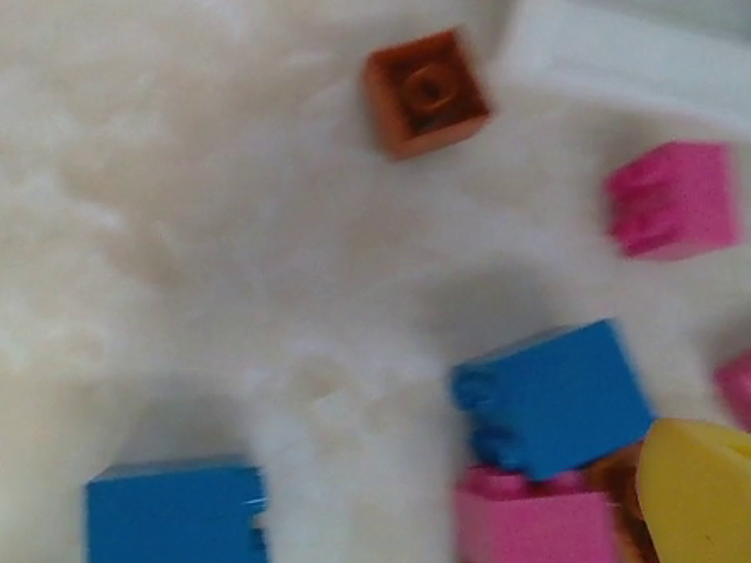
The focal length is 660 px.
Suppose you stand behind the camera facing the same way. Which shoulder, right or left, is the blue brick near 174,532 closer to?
left
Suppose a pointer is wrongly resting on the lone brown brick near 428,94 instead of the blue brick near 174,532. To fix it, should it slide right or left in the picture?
left
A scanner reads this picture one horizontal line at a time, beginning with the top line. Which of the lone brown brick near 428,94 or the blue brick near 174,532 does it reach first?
the lone brown brick
